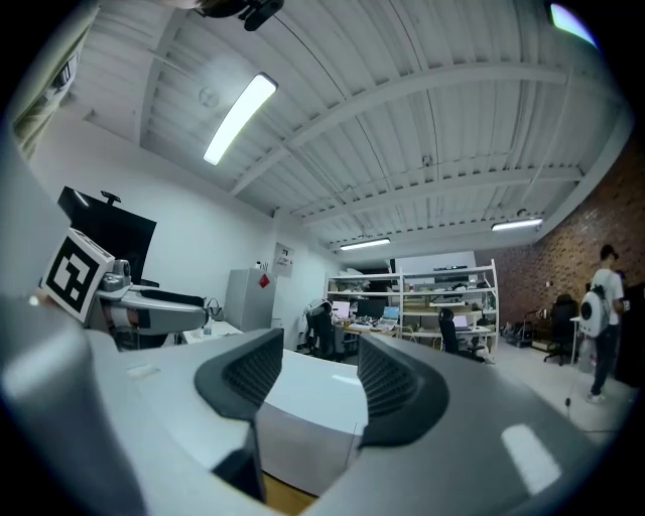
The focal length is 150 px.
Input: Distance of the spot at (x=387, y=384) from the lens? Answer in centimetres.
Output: Roughly 6.9 centimetres.
